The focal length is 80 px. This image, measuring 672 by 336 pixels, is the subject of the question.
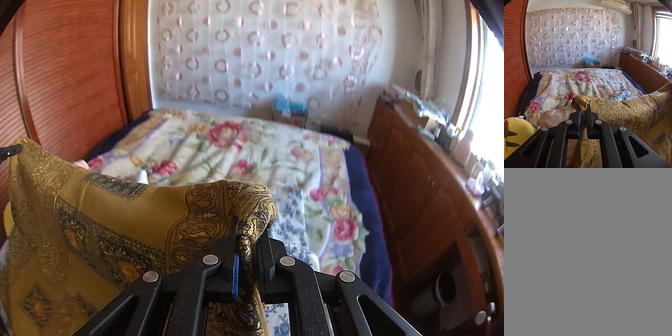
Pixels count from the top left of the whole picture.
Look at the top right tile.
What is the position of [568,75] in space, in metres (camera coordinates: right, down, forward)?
(-0.266, -0.118, 1.071)

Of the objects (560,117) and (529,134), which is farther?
(529,134)

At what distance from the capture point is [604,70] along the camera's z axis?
1.35 meters

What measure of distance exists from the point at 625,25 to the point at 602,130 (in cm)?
246.2

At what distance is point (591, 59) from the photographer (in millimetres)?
1854

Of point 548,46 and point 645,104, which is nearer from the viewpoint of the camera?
point 645,104

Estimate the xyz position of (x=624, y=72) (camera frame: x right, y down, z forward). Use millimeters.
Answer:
(684, -216, 1373)

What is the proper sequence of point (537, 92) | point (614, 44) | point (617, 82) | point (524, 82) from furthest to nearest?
1. point (614, 44)
2. point (617, 82)
3. point (524, 82)
4. point (537, 92)

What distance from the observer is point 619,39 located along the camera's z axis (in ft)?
5.78

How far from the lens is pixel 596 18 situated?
1.37 m

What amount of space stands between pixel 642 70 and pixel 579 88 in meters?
1.39

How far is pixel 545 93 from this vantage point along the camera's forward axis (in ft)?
2.13

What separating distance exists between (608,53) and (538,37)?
1742mm

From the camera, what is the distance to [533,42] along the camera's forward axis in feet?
4.36

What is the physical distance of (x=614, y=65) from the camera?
2.14 meters

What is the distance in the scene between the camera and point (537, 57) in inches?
60.81

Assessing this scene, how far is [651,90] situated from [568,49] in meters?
1.95
